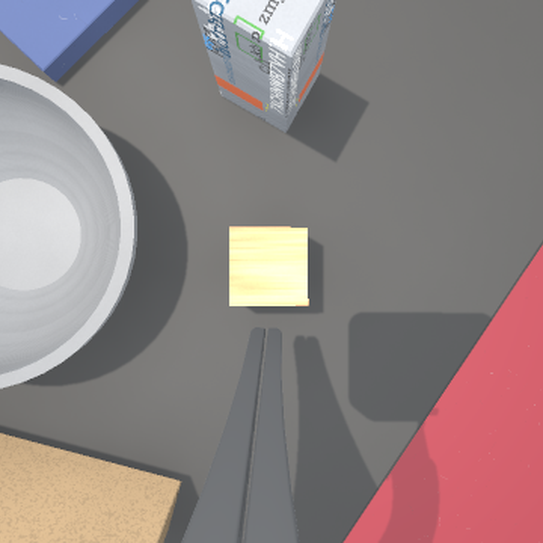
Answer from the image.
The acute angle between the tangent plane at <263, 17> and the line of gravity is 90 degrees.
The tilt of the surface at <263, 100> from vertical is 0 degrees.
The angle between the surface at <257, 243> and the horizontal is 0 degrees.
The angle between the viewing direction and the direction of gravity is 1 degree.
